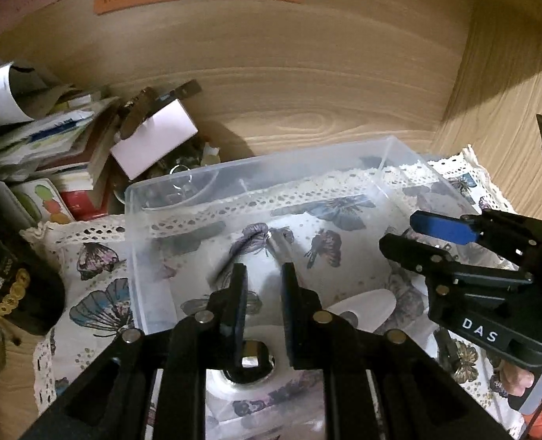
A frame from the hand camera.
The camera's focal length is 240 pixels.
### the depth at the point at column 407, row 79?
a: 266mm b: 574mm
a

### does the camera sit more than 170mm from the point at column 436, row 103
a: Yes b: No
a

### Checking: how far is the point at column 370, row 104 from the point at column 447, row 201?
a: 371mm b: 180mm
b

